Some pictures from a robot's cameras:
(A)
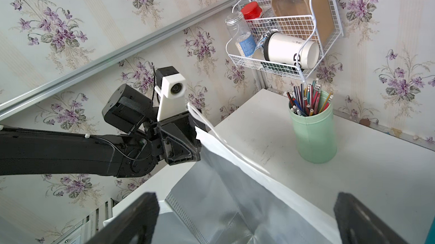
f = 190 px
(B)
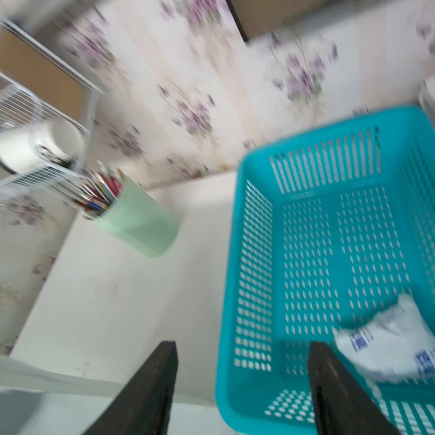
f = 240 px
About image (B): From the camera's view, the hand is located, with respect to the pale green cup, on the right.
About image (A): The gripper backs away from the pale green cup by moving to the left.
